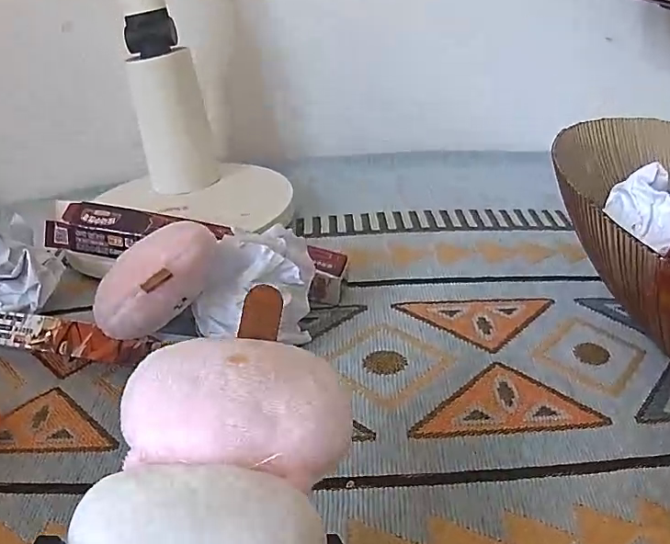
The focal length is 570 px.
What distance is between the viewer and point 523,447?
20.0cm

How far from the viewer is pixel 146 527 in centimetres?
9.2

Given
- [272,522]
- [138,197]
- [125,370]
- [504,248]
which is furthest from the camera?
[138,197]

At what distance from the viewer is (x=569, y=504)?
0.578 feet

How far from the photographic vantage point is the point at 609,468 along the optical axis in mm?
189

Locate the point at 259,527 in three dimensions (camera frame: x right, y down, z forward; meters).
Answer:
(-0.013, 0.047, 0.096)

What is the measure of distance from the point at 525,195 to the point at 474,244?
9.2cm

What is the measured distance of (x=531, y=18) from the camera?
1.349ft

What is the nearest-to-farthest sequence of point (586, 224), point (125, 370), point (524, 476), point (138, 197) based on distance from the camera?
1. point (524, 476)
2. point (586, 224)
3. point (125, 370)
4. point (138, 197)

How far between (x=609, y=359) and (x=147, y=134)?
1.028 feet

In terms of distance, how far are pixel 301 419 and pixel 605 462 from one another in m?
0.137

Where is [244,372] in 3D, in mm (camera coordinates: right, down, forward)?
(-20, 23, 125)

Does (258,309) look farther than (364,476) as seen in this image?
No

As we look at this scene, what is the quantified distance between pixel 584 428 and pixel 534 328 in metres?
0.066

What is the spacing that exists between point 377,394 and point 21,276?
0.639ft

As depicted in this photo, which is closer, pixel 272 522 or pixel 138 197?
pixel 272 522

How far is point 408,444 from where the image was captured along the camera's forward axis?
0.667 ft

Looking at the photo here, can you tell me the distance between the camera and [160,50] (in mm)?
350

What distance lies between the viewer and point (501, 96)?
0.445 meters

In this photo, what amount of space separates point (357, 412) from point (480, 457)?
0.052 metres

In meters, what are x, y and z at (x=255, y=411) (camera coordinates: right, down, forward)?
(-0.017, 0.030, 0.119)

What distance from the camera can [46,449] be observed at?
0.664 ft

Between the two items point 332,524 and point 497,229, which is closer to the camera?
point 332,524
